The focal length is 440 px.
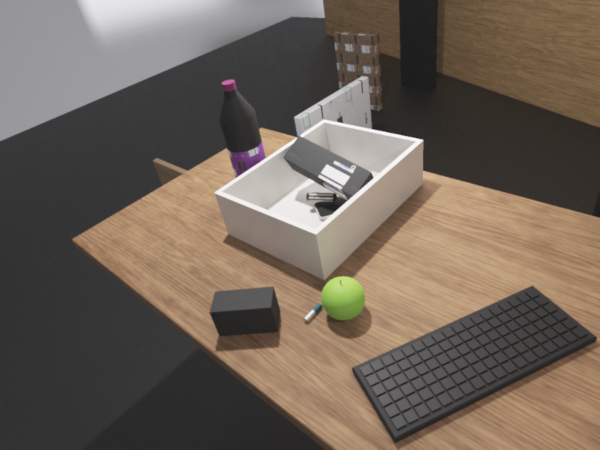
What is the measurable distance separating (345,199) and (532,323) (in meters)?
0.50

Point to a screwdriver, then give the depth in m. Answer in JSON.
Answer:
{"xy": [322, 196], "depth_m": 1.068}

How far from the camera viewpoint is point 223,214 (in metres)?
1.04

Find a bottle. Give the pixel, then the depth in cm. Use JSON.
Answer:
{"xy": [240, 130], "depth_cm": 103.2}

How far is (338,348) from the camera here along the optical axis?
762 millimetres

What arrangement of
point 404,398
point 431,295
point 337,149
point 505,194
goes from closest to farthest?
point 404,398
point 431,295
point 505,194
point 337,149

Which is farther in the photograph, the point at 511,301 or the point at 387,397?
the point at 511,301

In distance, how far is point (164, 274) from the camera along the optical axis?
0.99 meters

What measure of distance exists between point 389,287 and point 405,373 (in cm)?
20.0

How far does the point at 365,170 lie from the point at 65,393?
162.5 centimetres

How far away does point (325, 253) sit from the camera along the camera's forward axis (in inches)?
34.26

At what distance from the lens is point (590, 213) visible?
2190 mm

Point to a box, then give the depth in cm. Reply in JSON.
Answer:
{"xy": [327, 168], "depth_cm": 103.0}

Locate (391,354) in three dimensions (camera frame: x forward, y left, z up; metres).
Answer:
(0.718, -0.147, -0.209)

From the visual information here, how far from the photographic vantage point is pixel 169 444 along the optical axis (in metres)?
1.59

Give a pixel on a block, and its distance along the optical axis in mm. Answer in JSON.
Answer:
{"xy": [245, 311], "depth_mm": 781}

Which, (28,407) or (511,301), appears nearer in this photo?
(511,301)

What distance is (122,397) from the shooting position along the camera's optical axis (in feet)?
5.84

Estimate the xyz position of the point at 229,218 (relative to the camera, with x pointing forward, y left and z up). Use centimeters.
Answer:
(102.5, 16.2, 1.5)

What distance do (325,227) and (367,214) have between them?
14.8cm

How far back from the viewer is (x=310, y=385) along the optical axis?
2.346 ft
